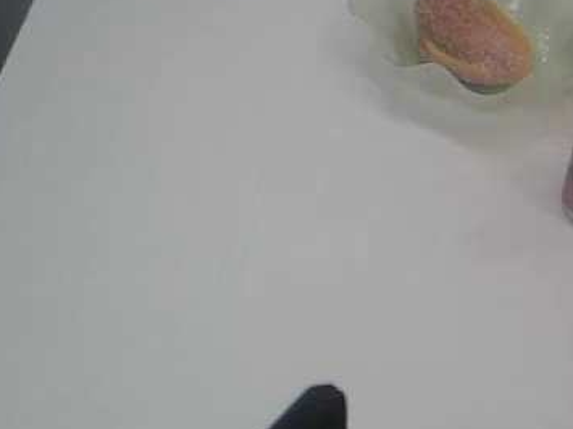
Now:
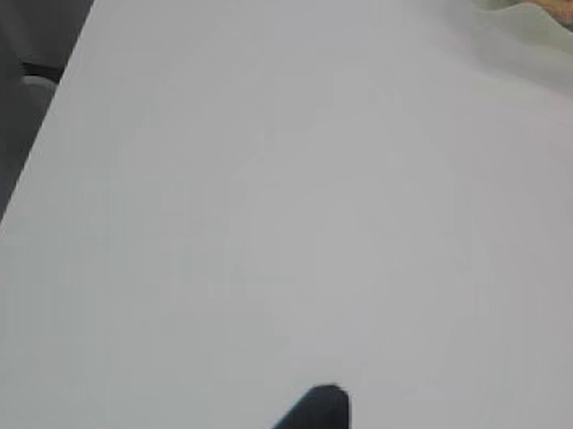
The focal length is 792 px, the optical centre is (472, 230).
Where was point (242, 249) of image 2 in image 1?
[162, 269]
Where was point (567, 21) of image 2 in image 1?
[467, 81]
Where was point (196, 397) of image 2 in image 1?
[114, 403]
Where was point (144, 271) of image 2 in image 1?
[65, 287]
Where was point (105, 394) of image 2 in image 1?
[26, 398]
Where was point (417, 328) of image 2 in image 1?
[323, 345]
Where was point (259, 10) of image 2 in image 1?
[183, 49]
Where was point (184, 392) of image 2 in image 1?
[103, 398]
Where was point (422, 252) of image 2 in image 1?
[330, 278]
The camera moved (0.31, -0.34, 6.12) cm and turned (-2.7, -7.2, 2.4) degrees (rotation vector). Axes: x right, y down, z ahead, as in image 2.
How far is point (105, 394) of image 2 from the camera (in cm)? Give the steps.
In image 1: (26, 398)
Lens distortion: too large to triangulate
Depth by eye ≈ 39.6 cm
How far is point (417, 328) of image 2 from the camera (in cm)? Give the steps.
In image 1: (323, 345)
Lens distortion: small
Without the rotation = (323, 345) rotated by (2.7, 7.2, -2.4) degrees = (429, 310)
Disparity in y = 310 − 328 = -18 px
Pixels from centre = 310 − 230 = 80 px
Depth = (focal length × move down − pixels from centre × move ahead) / disparity = (792 × (-0.34) − 80 × 6.12) / (-18) = (-269.28 − 489.6) / (-18) = -758.88 / (-18) = 42.2 cm
